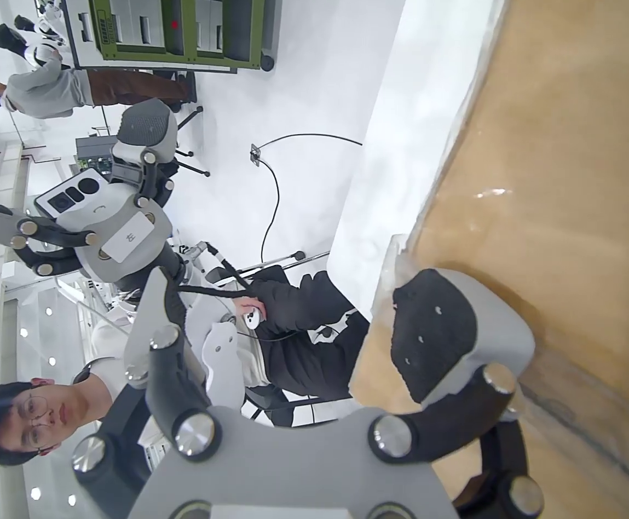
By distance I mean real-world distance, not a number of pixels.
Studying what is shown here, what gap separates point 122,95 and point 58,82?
41.5cm

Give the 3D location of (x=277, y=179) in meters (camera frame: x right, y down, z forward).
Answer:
(-0.249, -0.502, 1.642)

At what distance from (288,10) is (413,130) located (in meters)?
1.372

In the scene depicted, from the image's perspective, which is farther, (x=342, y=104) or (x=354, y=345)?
(x=342, y=104)

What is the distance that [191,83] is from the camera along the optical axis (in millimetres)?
2163

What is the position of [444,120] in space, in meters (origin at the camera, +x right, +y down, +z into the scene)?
(0.117, -0.126, 0.233)

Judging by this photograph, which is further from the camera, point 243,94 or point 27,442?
point 243,94

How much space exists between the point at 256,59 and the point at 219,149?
3.653 feet

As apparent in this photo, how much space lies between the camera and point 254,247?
7.035 ft

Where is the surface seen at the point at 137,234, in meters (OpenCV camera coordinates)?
(-0.141, -0.020, 0.197)

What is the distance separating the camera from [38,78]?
1512 millimetres

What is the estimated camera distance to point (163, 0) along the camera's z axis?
108.9 centimetres

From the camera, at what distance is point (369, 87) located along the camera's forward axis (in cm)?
96.8

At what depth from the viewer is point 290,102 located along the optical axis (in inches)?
52.60

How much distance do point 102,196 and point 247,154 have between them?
1831mm

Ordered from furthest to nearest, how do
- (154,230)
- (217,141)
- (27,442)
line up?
1. (217,141)
2. (27,442)
3. (154,230)

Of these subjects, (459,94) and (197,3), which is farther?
(197,3)

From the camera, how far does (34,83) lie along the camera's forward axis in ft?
4.969

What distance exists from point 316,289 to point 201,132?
7.664 ft

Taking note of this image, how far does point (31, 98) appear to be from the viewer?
5.065ft

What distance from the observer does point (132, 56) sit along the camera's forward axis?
101.5 cm

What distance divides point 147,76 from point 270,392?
99.04 inches

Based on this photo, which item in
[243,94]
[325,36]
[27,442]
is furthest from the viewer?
[243,94]
